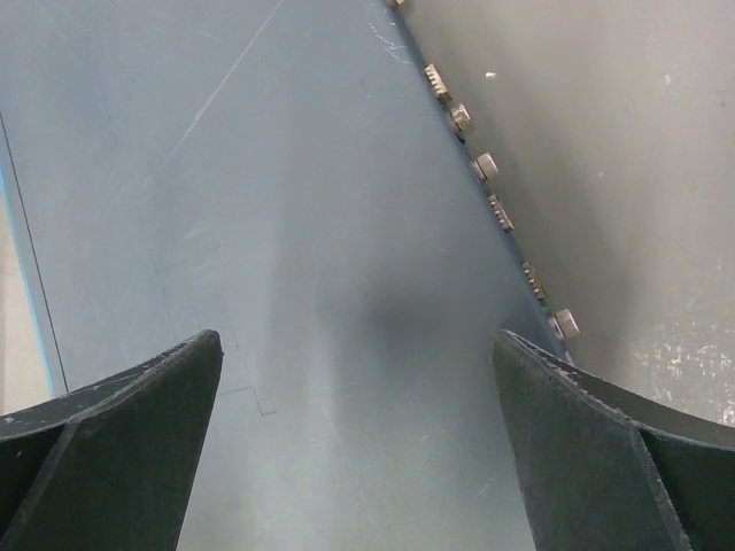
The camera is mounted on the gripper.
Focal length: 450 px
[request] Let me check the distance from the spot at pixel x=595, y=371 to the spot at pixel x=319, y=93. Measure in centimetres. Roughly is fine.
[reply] I get 16 centimetres.
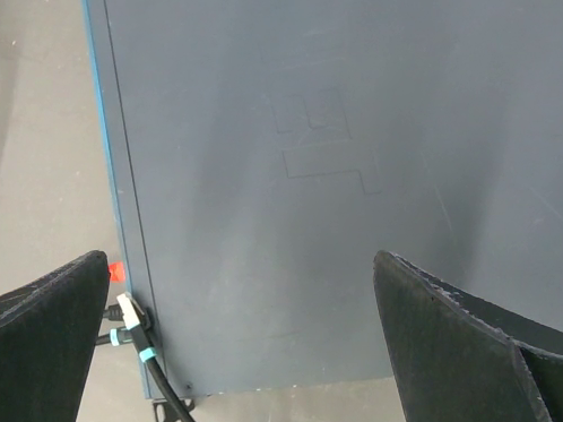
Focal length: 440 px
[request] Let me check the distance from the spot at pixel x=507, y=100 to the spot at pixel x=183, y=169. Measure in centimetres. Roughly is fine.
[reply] I get 18 centimetres.
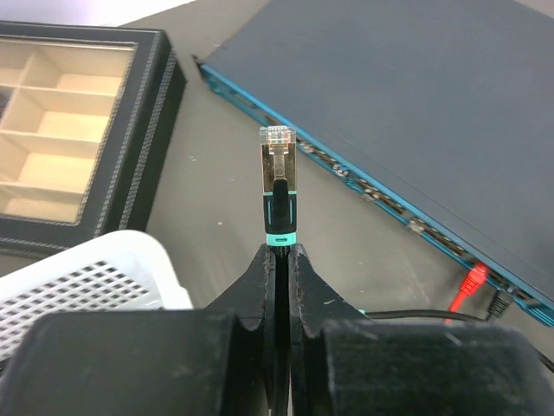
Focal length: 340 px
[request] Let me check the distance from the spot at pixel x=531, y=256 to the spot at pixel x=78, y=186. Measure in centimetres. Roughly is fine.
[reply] I get 45 centimetres.
